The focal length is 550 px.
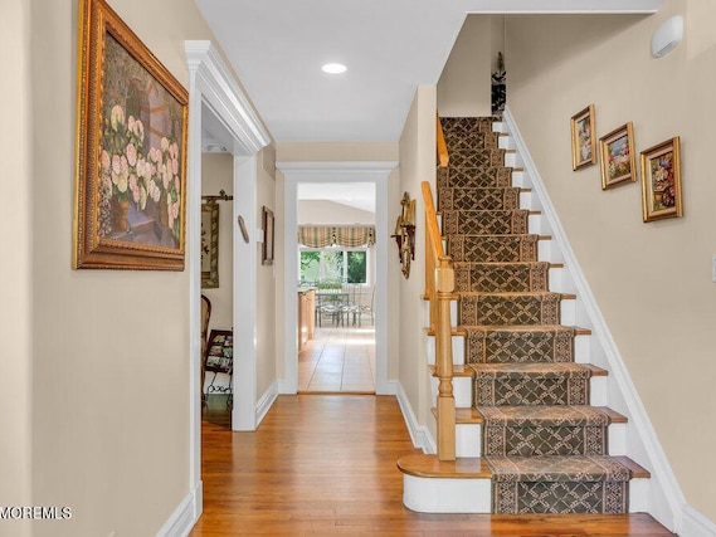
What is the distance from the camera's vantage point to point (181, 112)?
7.26 feet

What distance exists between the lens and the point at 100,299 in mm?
1566

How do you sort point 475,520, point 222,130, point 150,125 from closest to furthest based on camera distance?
point 150,125 → point 475,520 → point 222,130

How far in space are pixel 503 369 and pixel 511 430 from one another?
382mm

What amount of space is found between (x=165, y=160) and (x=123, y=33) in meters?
0.47

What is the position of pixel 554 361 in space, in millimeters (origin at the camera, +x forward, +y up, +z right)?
(3246, -548, 1155)

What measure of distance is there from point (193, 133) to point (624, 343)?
2382 millimetres

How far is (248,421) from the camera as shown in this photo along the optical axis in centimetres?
391

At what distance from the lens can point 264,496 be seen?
2.77 meters

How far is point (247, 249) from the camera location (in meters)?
3.94

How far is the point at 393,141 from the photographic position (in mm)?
5037

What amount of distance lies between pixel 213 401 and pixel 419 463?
266 cm

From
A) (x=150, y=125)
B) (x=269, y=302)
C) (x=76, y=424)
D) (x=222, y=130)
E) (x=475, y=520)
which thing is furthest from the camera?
(x=269, y=302)

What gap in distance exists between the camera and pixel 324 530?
241cm

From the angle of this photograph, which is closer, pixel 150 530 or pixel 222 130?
pixel 150 530

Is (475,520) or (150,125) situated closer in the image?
(150,125)

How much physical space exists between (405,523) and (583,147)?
7.76ft

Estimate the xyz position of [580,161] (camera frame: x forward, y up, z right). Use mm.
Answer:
(3382, 656, 1364)

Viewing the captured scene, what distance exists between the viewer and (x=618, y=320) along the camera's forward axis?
116 inches

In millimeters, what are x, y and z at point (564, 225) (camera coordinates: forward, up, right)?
(3726, 289, 1393)

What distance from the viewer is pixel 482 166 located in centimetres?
470

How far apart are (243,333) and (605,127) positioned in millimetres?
2691

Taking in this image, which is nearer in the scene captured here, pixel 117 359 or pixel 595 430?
pixel 117 359
